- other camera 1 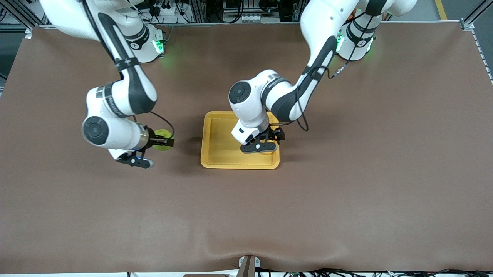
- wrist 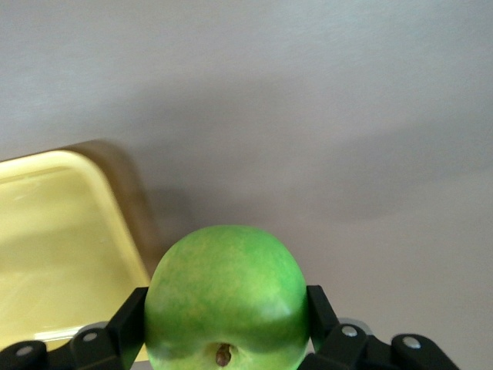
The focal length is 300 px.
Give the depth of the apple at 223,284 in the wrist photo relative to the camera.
About 125 millimetres
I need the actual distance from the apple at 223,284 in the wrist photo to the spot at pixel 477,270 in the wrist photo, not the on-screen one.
About 332 millimetres
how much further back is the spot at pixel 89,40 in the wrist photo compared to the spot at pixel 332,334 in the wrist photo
About 142 millimetres
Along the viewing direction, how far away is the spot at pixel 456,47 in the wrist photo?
About 240 millimetres
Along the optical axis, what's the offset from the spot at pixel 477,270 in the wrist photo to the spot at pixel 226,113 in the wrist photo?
About -56 millimetres
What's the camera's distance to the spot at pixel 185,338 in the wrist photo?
About 122 millimetres
